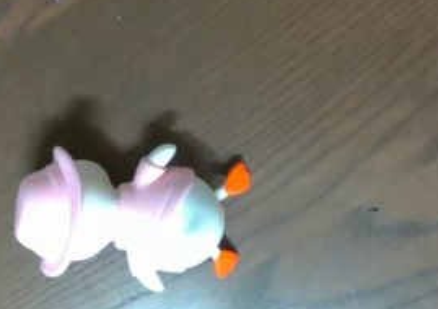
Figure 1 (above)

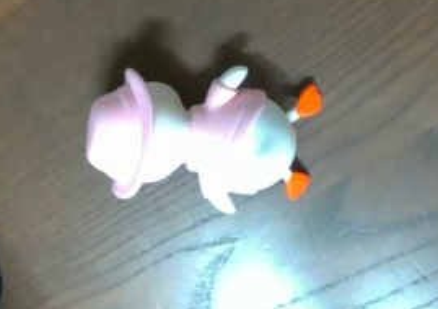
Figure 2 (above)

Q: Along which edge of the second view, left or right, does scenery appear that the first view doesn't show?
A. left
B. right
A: A
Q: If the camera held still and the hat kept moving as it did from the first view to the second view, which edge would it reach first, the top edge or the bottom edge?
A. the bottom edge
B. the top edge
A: B
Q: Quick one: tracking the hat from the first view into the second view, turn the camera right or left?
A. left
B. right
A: B
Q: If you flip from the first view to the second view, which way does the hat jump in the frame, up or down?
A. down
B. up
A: B
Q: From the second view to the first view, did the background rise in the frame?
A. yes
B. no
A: B
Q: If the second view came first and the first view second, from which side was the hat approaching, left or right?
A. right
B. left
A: A
